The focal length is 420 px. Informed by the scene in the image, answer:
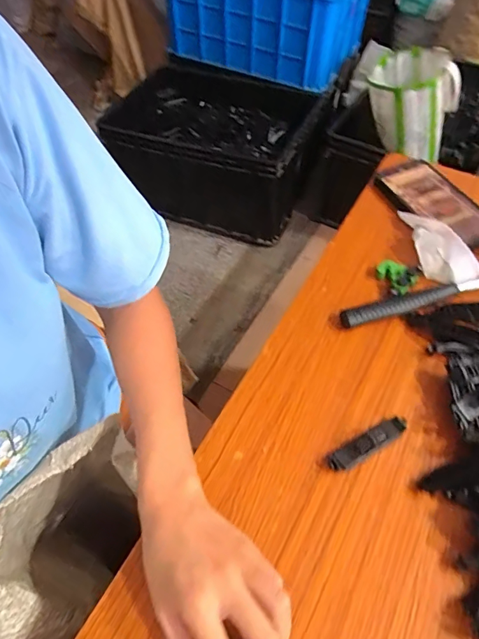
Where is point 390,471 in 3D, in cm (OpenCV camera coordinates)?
(12.9, 12.9, 35.6)

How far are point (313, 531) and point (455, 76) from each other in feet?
3.67

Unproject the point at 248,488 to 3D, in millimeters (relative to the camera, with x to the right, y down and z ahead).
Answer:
(8, 143, 353)

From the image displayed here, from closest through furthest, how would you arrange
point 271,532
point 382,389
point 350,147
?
point 271,532 → point 382,389 → point 350,147

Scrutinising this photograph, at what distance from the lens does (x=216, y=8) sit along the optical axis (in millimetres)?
1377

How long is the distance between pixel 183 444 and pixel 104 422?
97 millimetres

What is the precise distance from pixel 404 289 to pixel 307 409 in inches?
6.83

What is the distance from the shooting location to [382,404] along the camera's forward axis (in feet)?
1.28

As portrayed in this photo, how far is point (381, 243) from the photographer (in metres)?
0.51

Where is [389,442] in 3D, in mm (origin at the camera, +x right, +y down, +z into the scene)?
(130, 107, 363)

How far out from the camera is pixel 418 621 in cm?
29.9

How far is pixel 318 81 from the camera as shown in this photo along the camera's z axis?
1.42 m

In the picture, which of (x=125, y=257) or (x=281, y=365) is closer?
(x=125, y=257)

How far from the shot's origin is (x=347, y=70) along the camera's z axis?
1651 mm

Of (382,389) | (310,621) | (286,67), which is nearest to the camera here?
(310,621)

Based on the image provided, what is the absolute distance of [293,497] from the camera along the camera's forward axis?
34.9cm

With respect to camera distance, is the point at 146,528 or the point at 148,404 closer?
the point at 146,528

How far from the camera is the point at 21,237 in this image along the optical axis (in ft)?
0.84

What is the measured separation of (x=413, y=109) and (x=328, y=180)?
466 mm

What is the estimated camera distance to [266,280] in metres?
1.30

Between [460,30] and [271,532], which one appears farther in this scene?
[460,30]

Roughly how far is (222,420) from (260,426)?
0.04 m

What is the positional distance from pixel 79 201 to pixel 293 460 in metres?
0.27
